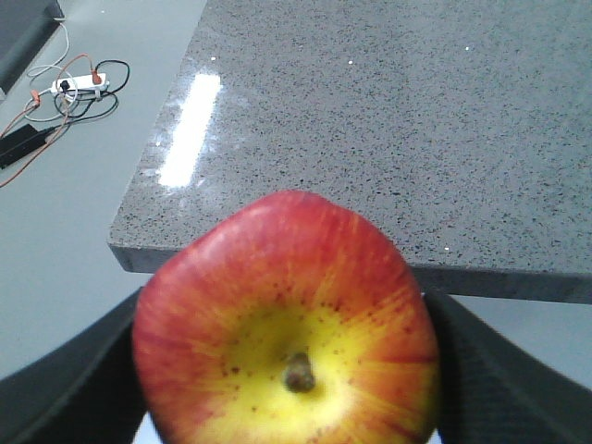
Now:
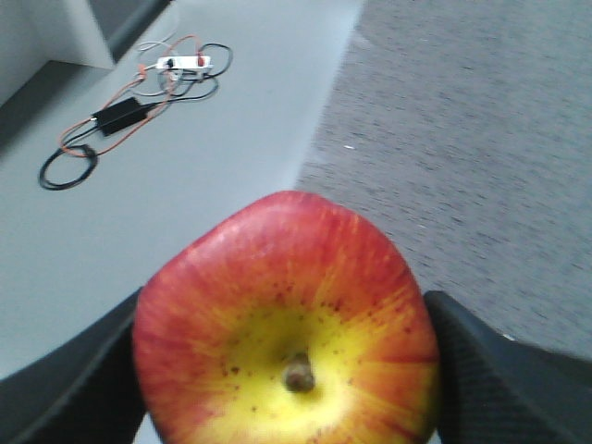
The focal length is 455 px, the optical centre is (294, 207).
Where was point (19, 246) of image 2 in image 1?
out of view
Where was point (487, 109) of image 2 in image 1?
[314, 78]
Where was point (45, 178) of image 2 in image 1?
out of view
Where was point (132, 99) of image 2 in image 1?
[28, 126]
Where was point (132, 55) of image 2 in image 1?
[23, 82]
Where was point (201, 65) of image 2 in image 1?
[97, 83]
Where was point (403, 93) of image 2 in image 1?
[239, 73]
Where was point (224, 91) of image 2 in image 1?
[124, 106]
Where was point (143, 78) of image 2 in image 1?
[37, 104]
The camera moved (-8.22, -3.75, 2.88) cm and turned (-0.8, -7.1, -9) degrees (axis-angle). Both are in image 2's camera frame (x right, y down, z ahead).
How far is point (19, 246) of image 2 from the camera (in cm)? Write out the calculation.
In image 1: out of view, so can't triangulate
Depth ≈ 139.0 cm
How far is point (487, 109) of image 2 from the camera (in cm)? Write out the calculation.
In image 1: (314, 78)
Lens distortion: small
Without the rotation = (314, 78) rotated by (0.8, 7.1, 9) degrees = (392, 78)
Disparity in x = 392 - 487 = -95 px
Pixels from centre = 392 - 294 = 98 px
Depth = (focal length × move right - pixels from centre × move ahead) / disparity = (455 × (-8.22) - 98 × 2.88) / (-95) = (-3740.1 - 282.24) / (-95) = -4022.34 / (-95) = 42.3 cm
